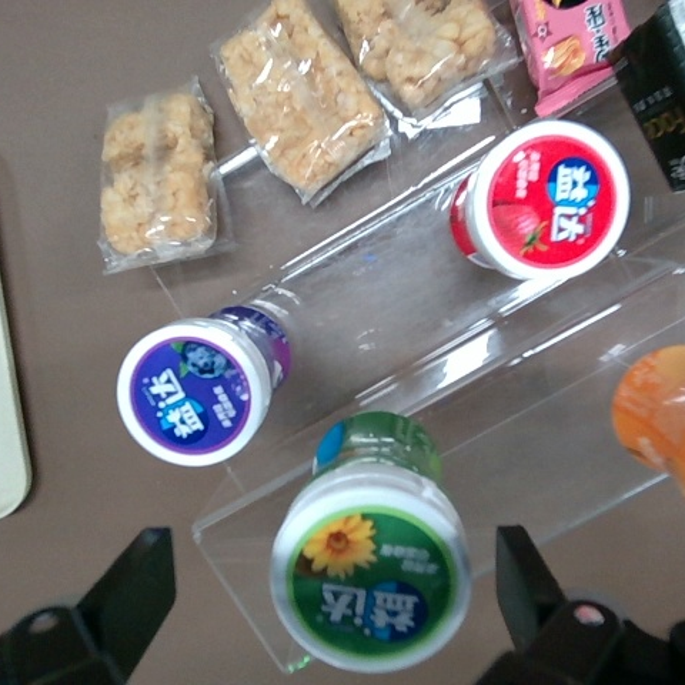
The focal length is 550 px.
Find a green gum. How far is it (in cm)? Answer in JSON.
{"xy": [371, 564], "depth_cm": 14.7}
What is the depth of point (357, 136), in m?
0.299
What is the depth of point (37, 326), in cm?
37.7
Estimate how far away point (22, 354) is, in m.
0.380
